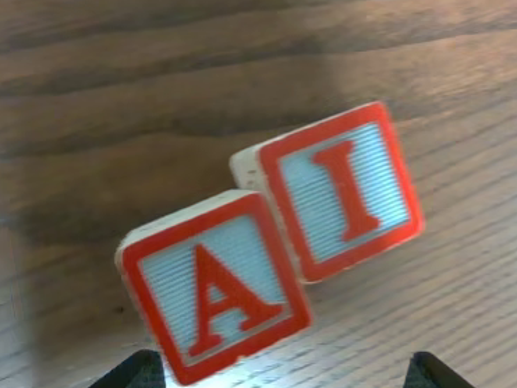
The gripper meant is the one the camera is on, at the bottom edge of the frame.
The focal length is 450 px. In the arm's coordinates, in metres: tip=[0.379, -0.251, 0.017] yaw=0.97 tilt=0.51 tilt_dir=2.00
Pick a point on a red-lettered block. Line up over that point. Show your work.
Red-lettered block: at (204, 264)
Spot straight below the gripper: (249, 339)
Error right in the picture ≈ -0.016 m
Error up in the picture ≈ 0.024 m
Picture right, in the arm's axes = (cos(yaw), sin(yaw)) = (cos(0.97), sin(0.97)) = (0.565, 0.825)
Picture up, in the arm's axes = (-sin(yaw), cos(yaw)) = (-0.825, 0.565)
Move = error right * picture right + error up * picture up = -0.016 * (0.565, 0.825) + 0.024 * (-0.825, 0.565) = (-0.029, 0.000) m
Goal = tip + move = (0.379, -0.251) + (-0.029, 0.000) = (0.350, -0.251) m
Length of the move = sqrt((-0.029)^2 + 0.000^2) = 0.029 m
Lined up before the move (within 0.02 m)? 0.029 >= 0.02, so no
